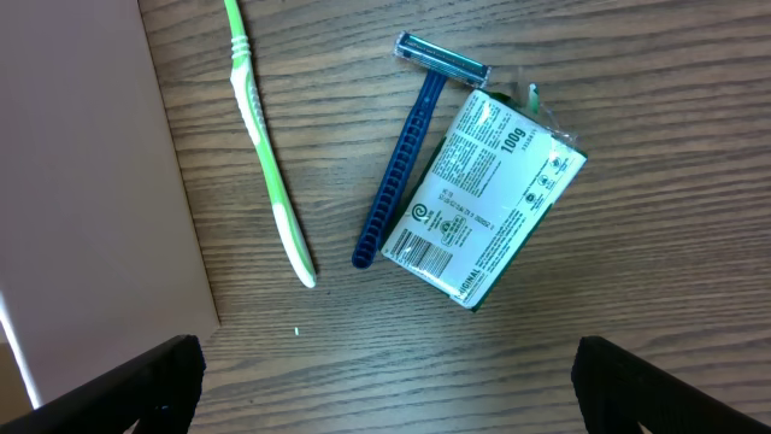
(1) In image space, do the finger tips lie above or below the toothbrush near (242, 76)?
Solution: below
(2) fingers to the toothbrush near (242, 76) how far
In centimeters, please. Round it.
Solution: approximately 15 cm
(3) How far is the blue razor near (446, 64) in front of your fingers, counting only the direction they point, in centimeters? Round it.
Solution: approximately 11 cm
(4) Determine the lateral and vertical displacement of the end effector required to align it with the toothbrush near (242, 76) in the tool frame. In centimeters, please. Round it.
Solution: left 7 cm, up 5 cm
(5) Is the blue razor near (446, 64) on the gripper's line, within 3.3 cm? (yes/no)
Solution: no
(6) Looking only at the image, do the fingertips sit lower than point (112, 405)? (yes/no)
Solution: no
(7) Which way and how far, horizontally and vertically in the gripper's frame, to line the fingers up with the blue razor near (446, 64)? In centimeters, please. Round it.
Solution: right 3 cm, up 6 cm
